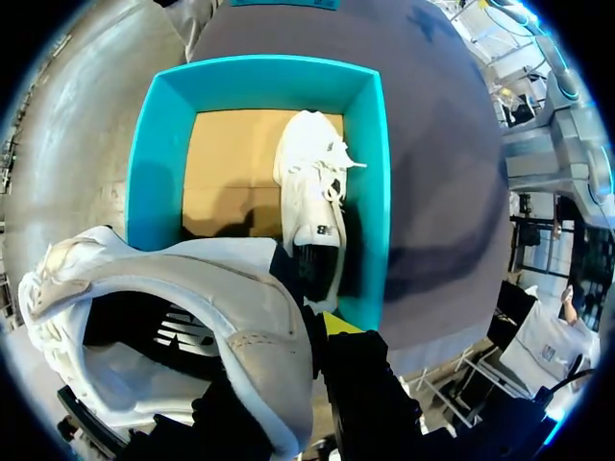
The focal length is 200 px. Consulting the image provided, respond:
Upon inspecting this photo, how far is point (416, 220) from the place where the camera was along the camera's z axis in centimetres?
36.6

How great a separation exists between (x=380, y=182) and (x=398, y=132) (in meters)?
0.226

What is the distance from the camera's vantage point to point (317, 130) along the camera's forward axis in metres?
0.252

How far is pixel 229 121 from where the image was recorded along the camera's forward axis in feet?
0.964

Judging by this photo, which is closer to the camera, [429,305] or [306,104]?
[306,104]

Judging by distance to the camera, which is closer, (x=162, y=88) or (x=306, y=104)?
(x=162, y=88)

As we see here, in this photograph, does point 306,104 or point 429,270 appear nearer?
point 306,104

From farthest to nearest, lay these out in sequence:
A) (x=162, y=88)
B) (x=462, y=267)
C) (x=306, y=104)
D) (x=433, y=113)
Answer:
(x=462, y=267)
(x=433, y=113)
(x=306, y=104)
(x=162, y=88)

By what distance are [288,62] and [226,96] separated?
125mm

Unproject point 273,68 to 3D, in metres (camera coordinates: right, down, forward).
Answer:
(-0.041, -0.211, 0.191)

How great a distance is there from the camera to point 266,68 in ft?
0.623

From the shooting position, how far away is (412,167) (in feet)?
1.166

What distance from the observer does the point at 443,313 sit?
0.409 meters

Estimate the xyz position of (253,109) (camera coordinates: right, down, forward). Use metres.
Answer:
(-0.092, -0.219, 0.299)

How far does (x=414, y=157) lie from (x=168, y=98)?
1.481 ft

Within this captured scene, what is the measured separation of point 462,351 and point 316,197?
0.722m

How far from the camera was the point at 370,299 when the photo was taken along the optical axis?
0.232 meters

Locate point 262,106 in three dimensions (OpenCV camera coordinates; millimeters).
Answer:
(-74, -221, 292)

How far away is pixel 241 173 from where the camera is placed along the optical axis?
308 millimetres

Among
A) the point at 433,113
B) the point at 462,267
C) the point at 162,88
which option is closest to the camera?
the point at 162,88

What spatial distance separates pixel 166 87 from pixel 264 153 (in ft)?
0.648

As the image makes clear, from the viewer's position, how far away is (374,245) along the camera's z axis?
0.228m

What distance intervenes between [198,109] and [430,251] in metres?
0.538
